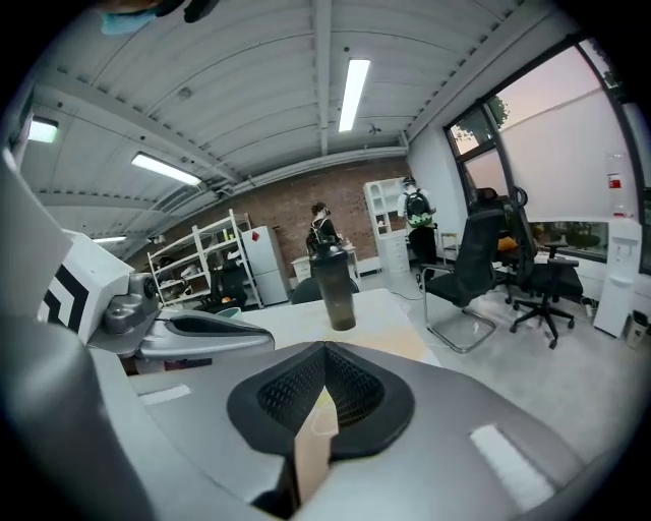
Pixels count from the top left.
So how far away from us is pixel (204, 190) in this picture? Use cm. 255 cm
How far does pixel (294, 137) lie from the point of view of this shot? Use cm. 224 cm
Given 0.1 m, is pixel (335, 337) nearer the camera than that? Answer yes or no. no
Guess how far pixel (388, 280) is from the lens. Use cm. 278 cm
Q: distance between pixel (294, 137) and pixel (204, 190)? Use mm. 2086 mm
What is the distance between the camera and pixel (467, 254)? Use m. 0.75 m
